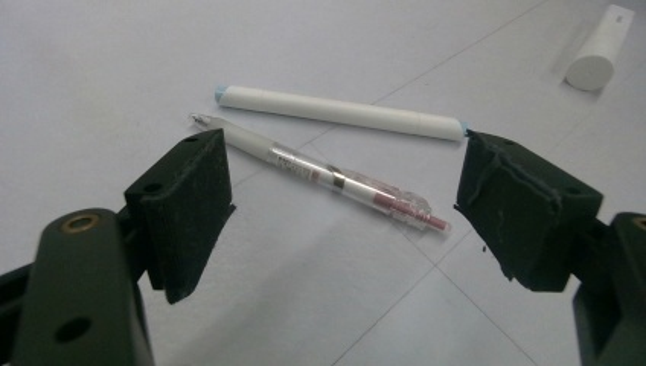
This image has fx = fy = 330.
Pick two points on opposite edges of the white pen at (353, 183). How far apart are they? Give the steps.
True size ≈ 15.1 cm
Edges: (191, 114), (449, 225)
Size in the image = √((449 - 191)² + (225 - 114)²) = 281 px
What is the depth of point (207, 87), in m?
0.207
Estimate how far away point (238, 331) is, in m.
0.132
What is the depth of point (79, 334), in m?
0.050
